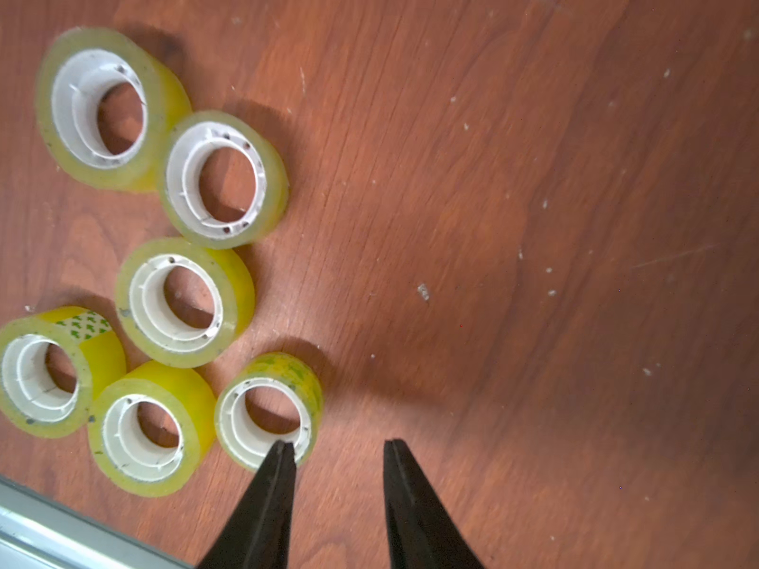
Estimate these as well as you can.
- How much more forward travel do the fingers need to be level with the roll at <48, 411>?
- 0.032m.
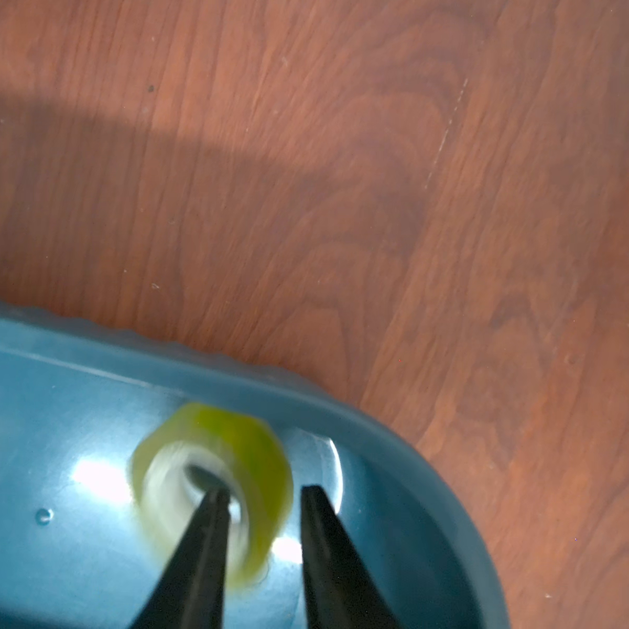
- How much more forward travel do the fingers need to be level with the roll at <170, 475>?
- 0.012m.
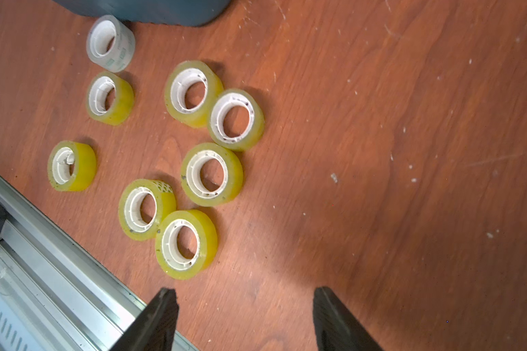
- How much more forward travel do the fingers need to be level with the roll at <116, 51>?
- 0.183m.
